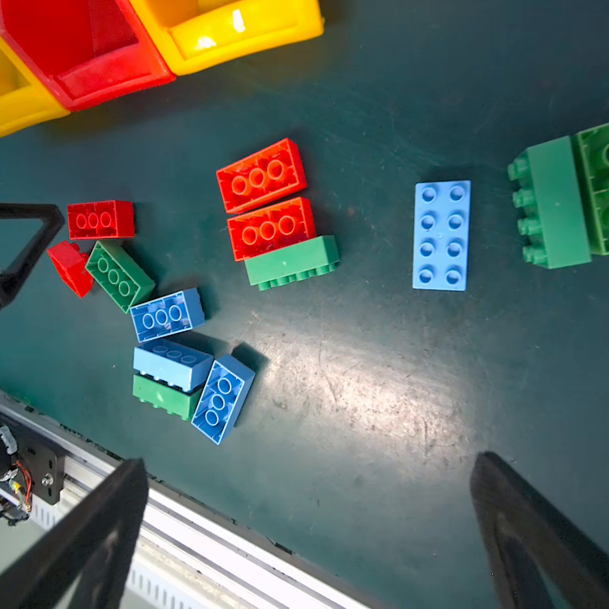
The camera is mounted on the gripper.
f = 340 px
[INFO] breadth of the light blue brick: 3.2 cm
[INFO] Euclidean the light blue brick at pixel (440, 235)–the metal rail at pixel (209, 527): 32.6 cm
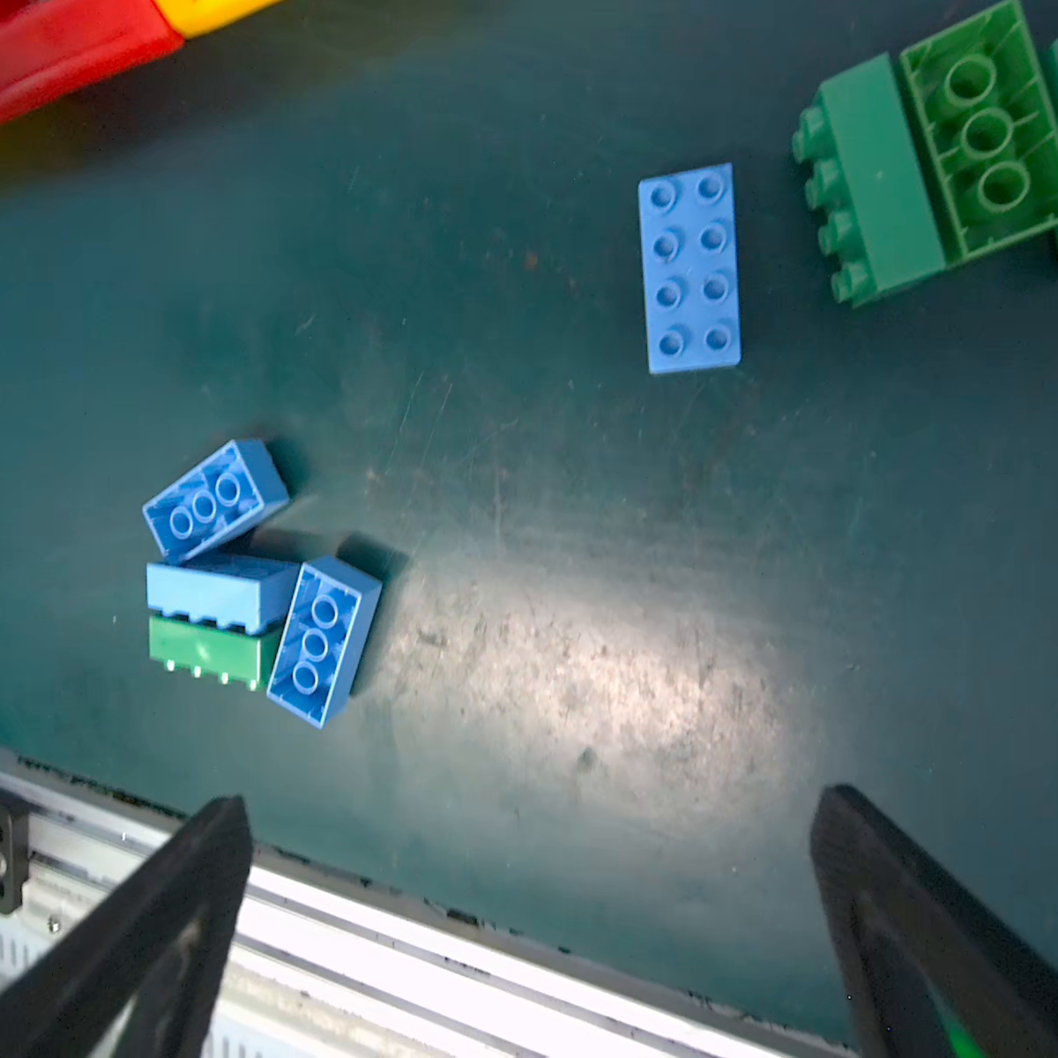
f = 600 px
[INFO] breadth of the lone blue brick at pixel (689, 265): 3.2 cm
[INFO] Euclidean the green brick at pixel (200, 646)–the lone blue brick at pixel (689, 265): 25.8 cm
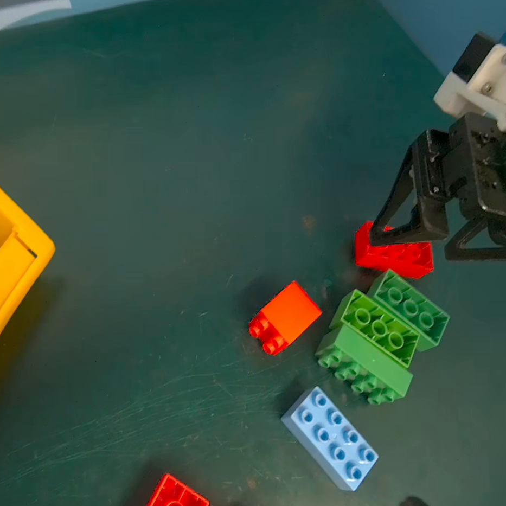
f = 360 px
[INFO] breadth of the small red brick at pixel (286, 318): 3.1 cm
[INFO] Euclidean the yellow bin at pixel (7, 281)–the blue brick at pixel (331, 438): 23.3 cm
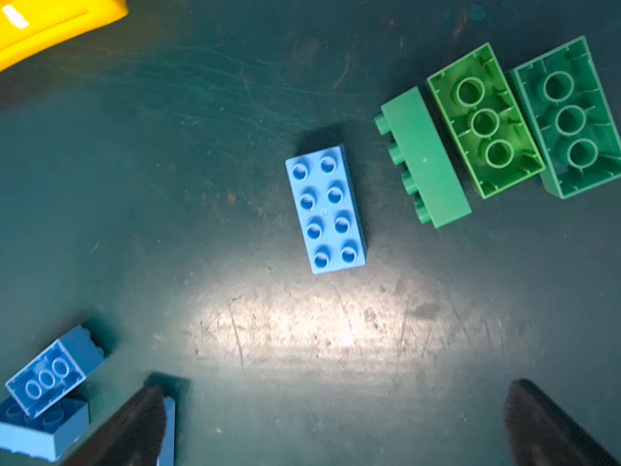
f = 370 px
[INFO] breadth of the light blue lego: 3.2 cm
